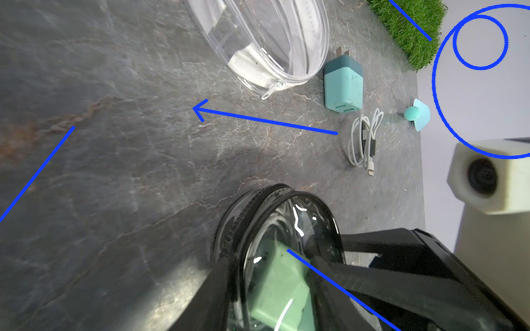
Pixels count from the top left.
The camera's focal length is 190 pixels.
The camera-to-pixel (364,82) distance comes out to 0.27 meters.
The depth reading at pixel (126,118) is 0.09 meters.
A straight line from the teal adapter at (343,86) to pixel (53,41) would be 0.20 meters long.
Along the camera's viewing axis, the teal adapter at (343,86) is 0.18 meters out.
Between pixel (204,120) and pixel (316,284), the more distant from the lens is pixel (204,120).
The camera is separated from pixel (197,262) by 0.11 meters.
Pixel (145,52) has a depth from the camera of 0.09 meters.
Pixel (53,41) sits 0.07 meters from the camera.
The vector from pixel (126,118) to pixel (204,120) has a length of 0.04 meters.
